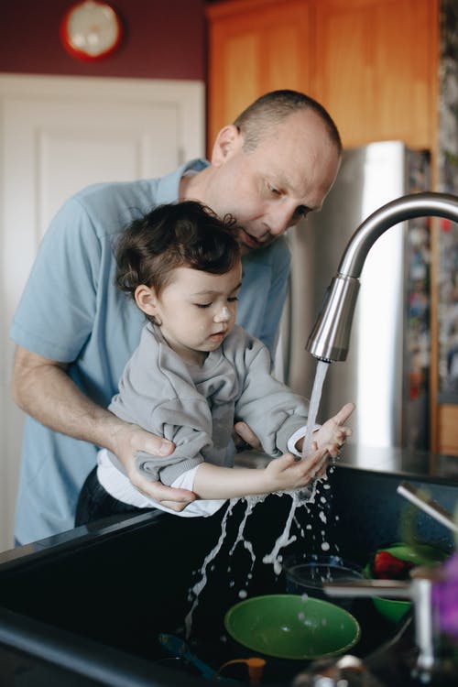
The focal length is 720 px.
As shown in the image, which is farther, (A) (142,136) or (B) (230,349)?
(A) (142,136)

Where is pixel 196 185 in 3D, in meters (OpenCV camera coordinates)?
(-0.06, -0.30, 1.37)

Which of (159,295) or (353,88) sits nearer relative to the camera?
(159,295)

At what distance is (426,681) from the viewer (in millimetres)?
520

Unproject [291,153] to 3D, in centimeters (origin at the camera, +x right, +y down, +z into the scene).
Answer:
(10, -31, 118)

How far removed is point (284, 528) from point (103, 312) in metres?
0.48

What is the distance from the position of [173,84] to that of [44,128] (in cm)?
64

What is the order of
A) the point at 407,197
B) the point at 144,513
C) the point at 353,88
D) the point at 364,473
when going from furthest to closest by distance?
the point at 353,88, the point at 364,473, the point at 144,513, the point at 407,197

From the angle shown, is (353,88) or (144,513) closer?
(144,513)

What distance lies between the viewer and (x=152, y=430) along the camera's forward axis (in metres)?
1.01

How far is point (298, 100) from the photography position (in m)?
1.21

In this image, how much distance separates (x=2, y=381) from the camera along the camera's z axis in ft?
11.0

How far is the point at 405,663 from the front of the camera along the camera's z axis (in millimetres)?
550

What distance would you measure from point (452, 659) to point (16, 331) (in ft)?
3.02

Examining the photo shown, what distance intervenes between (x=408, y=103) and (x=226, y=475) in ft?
7.75

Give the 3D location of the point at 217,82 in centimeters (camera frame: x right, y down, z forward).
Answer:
(-5, -121, 334)

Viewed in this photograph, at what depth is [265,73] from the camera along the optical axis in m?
3.19

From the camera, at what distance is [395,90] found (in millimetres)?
2895

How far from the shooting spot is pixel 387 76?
2.91m

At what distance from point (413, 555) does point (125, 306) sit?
0.62 metres

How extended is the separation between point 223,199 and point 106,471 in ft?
1.66

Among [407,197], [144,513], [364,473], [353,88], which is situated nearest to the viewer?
[407,197]

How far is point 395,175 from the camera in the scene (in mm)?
2740
